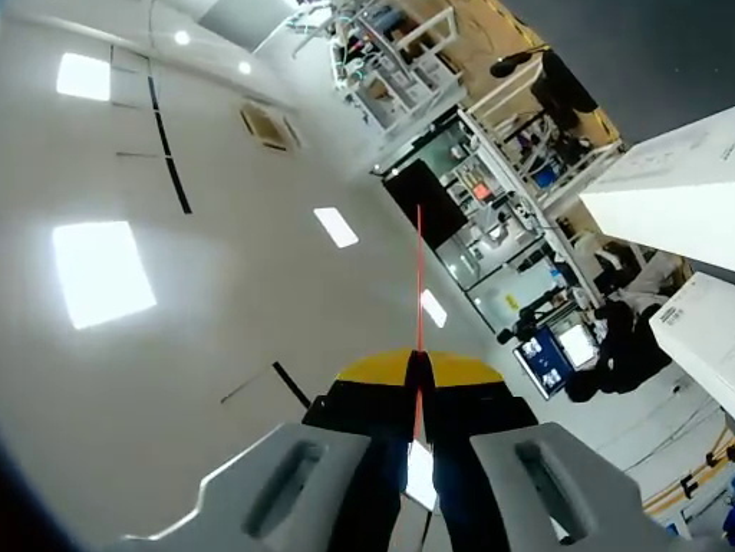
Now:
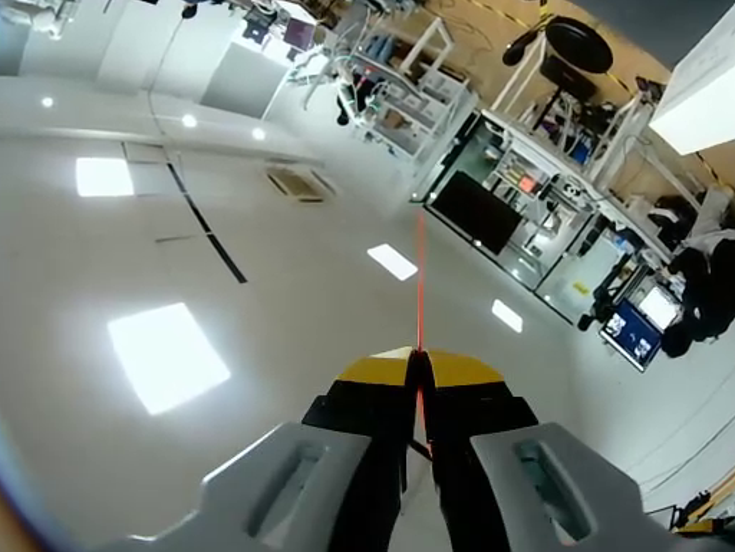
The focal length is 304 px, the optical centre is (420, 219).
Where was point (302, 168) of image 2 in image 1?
[275, 113]
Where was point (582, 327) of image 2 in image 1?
[501, 340]
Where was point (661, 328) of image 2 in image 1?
[574, 364]
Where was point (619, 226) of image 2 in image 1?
[558, 258]
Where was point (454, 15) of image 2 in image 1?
[466, 9]
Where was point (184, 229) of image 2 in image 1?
[146, 147]
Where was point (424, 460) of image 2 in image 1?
hidden
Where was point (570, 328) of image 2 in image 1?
[491, 337]
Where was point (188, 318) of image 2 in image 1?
[129, 239]
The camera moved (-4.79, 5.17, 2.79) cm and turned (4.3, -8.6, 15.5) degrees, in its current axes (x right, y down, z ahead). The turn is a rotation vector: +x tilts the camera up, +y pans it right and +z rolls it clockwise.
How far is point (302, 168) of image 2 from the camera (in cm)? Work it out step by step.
Match in image 1: (275, 113)
Lens distortion: too large to triangulate
Depth ≈ 461.7 cm
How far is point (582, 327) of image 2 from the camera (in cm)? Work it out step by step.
Match in image 1: (501, 340)
Lens distortion: too large to triangulate
Depth ≈ 300.9 cm
